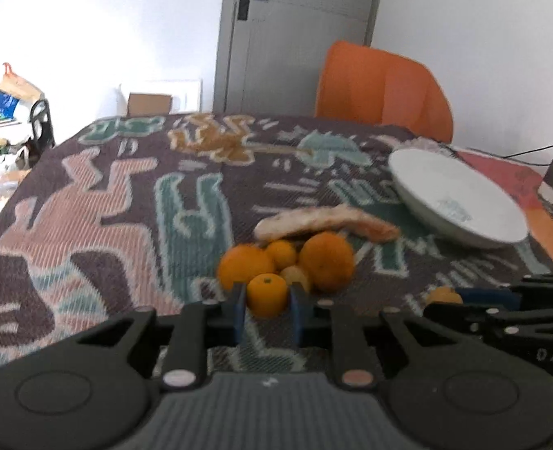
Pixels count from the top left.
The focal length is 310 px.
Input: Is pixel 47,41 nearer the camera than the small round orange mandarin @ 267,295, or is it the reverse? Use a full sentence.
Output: Of the small round orange mandarin @ 267,295 and pixel 47,41, the one nearer the lens is the small round orange mandarin @ 267,295.
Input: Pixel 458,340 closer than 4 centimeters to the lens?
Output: No
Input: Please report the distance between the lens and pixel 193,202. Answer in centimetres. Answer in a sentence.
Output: The distance between the camera and pixel 193,202 comes out to 28.0 centimeters.
